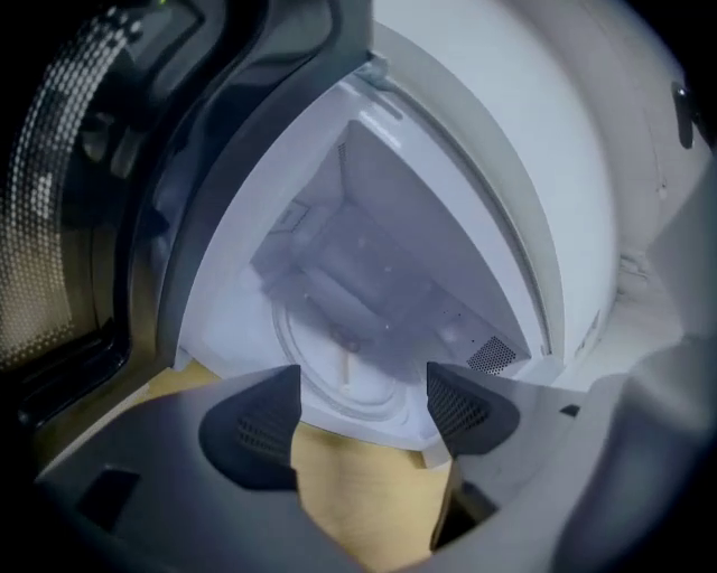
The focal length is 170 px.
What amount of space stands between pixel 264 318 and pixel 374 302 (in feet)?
0.890

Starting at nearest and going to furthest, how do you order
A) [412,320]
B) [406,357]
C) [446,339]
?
1. [446,339]
2. [406,357]
3. [412,320]

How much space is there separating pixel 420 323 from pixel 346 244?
224 millimetres

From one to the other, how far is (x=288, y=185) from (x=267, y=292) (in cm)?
15.1

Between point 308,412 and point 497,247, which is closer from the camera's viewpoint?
point 497,247

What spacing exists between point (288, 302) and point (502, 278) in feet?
0.752

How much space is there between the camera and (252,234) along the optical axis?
82mm

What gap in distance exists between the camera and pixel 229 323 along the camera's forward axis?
0.121 meters

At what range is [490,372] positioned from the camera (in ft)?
0.574

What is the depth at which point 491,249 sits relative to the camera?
91 millimetres

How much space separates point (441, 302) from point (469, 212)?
266mm

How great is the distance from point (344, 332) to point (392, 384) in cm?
11.5

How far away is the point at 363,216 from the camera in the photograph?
1.041ft

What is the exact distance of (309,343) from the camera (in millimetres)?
190

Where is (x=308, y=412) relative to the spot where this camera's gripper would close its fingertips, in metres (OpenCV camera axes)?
(-0.055, 0.061, 0.016)

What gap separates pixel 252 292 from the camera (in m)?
0.168

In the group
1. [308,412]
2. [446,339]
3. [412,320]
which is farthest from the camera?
[412,320]

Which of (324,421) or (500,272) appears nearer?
(500,272)

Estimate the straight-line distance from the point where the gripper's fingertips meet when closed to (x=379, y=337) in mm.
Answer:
241

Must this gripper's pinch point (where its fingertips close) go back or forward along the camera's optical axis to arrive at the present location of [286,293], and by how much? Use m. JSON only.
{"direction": "forward", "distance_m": 0.115}

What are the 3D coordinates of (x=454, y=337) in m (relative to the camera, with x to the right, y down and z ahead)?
(0.154, 0.088, 0.253)

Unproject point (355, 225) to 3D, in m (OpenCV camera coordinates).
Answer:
(-0.011, -0.119, 0.329)

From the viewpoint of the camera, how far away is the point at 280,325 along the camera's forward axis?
173 millimetres

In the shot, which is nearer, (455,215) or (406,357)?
(455,215)

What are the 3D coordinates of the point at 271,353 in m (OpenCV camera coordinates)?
(-0.081, 0.062, 0.137)

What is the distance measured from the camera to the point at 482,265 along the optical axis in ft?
0.340

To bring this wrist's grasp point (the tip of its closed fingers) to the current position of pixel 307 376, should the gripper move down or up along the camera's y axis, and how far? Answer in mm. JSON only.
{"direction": "down", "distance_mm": 35}
